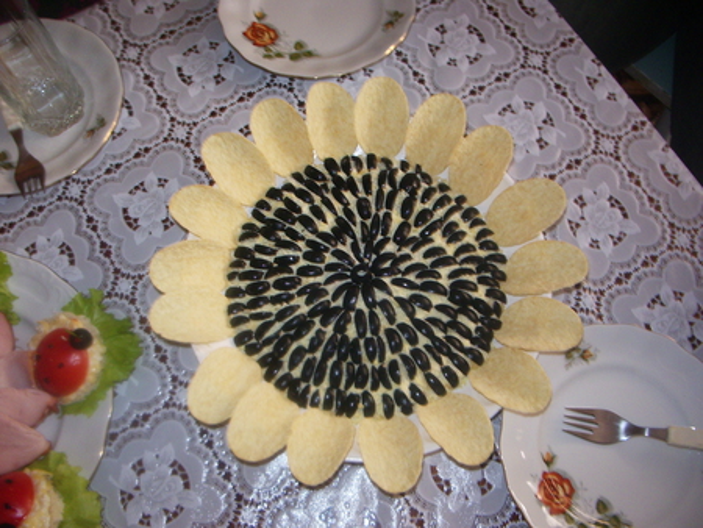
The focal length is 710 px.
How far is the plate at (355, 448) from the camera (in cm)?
56.0
